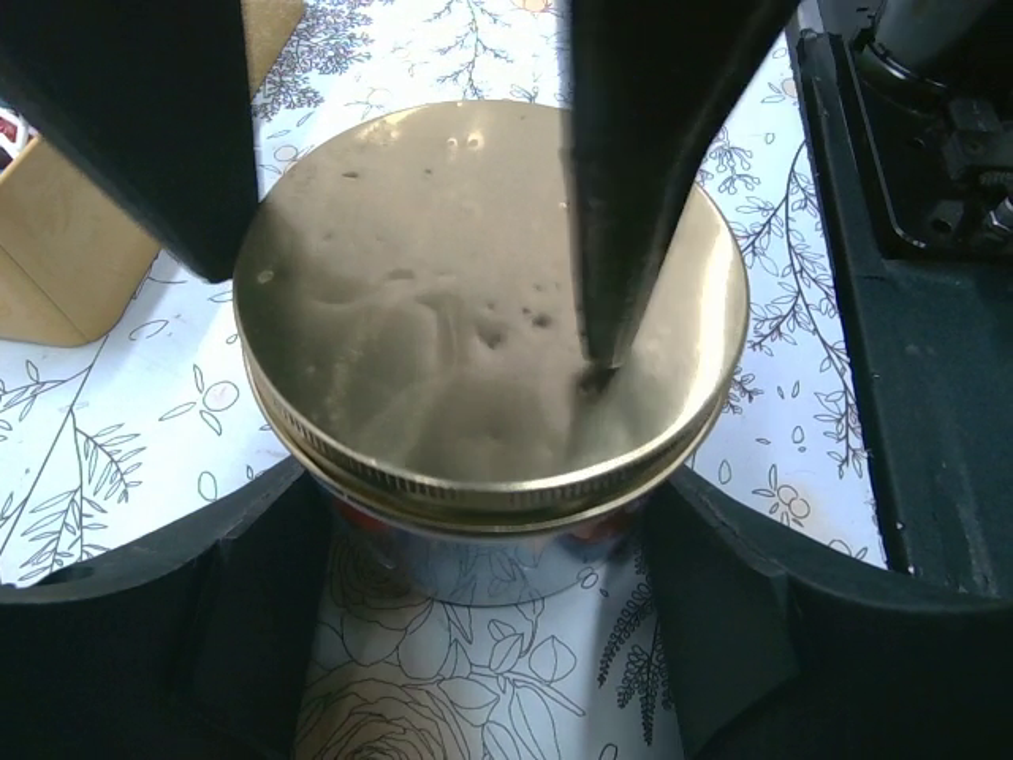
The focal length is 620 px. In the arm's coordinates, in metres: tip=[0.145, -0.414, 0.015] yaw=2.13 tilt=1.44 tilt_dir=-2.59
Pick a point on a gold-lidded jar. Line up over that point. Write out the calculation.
Gold-lidded jar: at (405, 315)
Spot straight below the gripper: (488, 460)
Gap right in the picture: about -0.013 m
Gap up in the picture: about -0.006 m (as if seen from straight overhead; perspective puts the point's pixel above the landing spot)
Picture right, in the arm's axes = (cos(yaw), sin(yaw)) = (cos(2.13), sin(2.13)) = (-0.531, 0.848)
Picture up, in the arm's axes = (-sin(yaw), cos(yaw)) = (-0.848, -0.531)
Move = gap right * picture right + gap up * picture up = -0.013 * (-0.531, 0.848) + (-0.006) * (-0.848, -0.531) = (0.012, -0.008) m
Target = tip + move = (0.145, -0.414) + (0.012, -0.008) = (0.157, -0.422) m
Length of the move = sqrt(0.012^2 + (-0.008)^2) = 0.014 m
Lined up before the move (within 0.02 m)? 0.014 < 0.02, so yes
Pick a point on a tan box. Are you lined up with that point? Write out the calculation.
Tan box: at (75, 257)
Spot straight below the gripper: (488, 460)
Gap right in the picture: about -0.107 m
Gap up in the picture: about 0.048 m
Picture right, in the arm's axes = (cos(yaw), sin(yaw)) = (cos(2.13), sin(2.13)) = (-0.531, 0.848)
Picture up, in the arm's axes = (-sin(yaw), cos(yaw)) = (-0.848, -0.531)
Move = gap right * picture right + gap up * picture up = -0.107 * (-0.531, 0.848) + 0.048 * (-0.848, -0.531) = (0.016, -0.116) m
Target = tip + move = (0.145, -0.414) + (0.016, -0.116) = (0.161, -0.530) m
Length of the move = sqrt(0.016^2 + (-0.116)^2) = 0.117 m
Lined up (within 0.02 m)? 0.117 >= 0.02, so no
